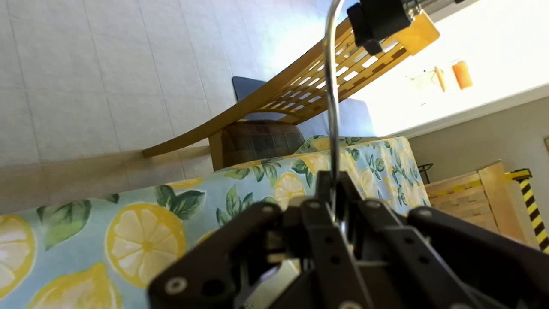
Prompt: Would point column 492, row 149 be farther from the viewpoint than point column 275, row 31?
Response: yes

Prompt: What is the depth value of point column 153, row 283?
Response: About 0.09 m.

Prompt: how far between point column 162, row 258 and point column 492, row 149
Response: Somewhere around 2.84 m.

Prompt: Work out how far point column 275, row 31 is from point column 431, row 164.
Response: Approximately 1.79 m.

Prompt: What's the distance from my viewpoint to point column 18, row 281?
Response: Roughly 0.21 m.

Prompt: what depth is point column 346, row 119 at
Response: Estimated at 2.54 m.

